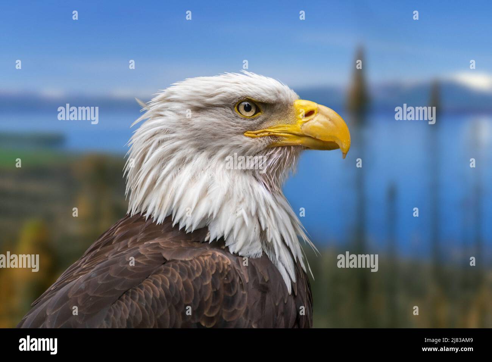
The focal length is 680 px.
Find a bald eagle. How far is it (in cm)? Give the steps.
Pixel: (202, 214)
Edges: (116, 325), (295, 94)
Apparent span = √((295 − 116)² + (325 − 94)²) = 292 px
Physical span ≈ 20.5 cm
Distance from the camera = focal length × physical span ÷ apparent span = 680 × 20.5 ÷ 292 = 47.7 cm
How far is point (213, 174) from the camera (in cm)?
47.8
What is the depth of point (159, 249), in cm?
45.2
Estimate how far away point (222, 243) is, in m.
0.470
